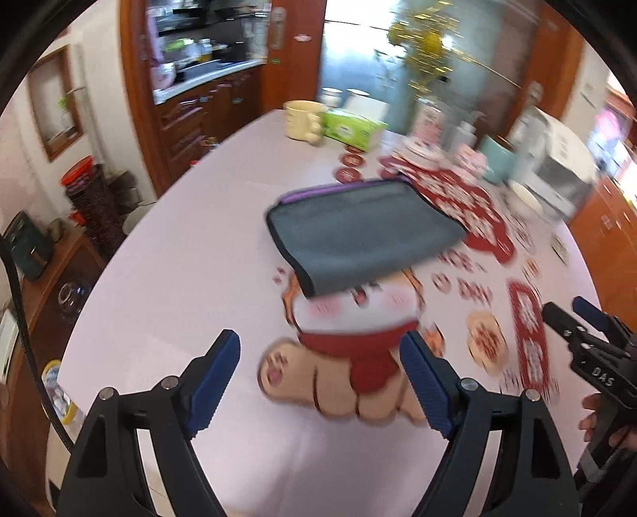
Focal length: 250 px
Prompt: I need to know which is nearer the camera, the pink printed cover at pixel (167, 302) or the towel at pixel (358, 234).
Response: pink printed cover

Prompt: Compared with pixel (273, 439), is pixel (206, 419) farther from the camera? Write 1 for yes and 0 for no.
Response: 0

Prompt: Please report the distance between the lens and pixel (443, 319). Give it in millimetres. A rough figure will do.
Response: 290

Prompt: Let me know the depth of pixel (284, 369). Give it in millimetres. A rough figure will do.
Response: 239

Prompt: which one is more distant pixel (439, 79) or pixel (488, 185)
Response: pixel (488, 185)

